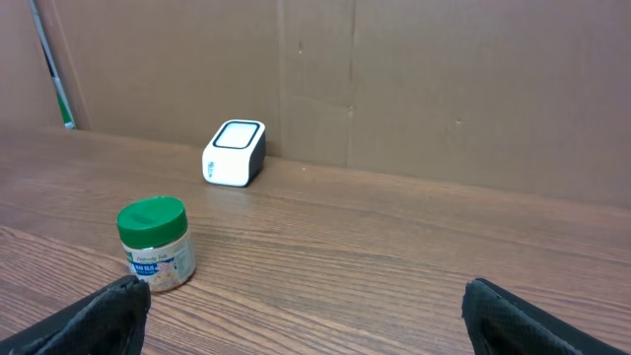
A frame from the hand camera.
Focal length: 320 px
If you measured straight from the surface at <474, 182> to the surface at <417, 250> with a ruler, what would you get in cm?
25.1
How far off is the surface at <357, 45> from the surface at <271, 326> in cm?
46.8
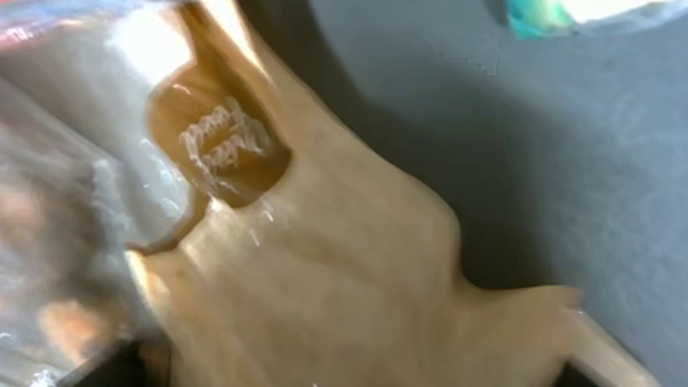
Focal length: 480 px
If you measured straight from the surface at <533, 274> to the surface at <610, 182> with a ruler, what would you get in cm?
2.1
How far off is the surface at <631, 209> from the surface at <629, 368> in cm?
3.2
